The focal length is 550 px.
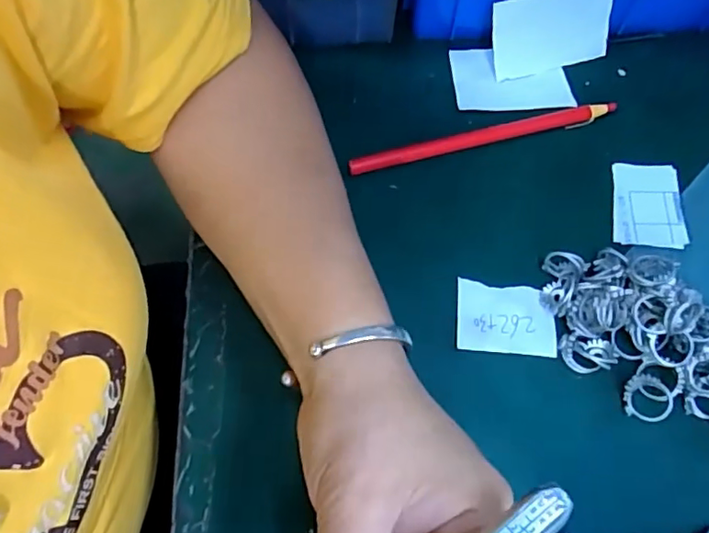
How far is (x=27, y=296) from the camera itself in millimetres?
176

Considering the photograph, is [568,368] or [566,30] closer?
[568,368]

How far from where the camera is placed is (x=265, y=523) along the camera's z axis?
9.77 inches

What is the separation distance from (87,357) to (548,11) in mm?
311

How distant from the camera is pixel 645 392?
0.272 metres

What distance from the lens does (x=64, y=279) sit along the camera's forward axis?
18.9 centimetres

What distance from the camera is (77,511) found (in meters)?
0.213

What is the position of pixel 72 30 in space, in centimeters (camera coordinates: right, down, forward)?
(-9.1, -7.6, 17.7)

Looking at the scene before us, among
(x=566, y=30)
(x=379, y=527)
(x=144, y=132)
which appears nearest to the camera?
(x=379, y=527)

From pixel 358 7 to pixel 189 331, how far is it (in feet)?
0.684

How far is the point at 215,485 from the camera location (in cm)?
25.6

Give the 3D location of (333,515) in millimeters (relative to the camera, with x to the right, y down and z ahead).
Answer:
(-7, 78, 173)

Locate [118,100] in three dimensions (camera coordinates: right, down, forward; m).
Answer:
(-0.094, -0.066, 0.219)

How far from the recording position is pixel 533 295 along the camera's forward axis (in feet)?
0.963

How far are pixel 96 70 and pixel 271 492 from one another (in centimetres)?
19.2

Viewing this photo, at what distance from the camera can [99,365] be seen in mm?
208

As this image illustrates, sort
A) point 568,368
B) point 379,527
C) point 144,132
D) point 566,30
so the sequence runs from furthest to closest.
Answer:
point 566,30 → point 568,368 → point 144,132 → point 379,527

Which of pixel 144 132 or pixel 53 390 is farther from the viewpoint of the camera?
pixel 144 132

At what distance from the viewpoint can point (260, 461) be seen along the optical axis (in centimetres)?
26.0

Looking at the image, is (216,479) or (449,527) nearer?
(449,527)

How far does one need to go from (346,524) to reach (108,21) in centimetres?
18.3

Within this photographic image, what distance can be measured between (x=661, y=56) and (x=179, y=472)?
372 mm

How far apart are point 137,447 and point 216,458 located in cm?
6.0
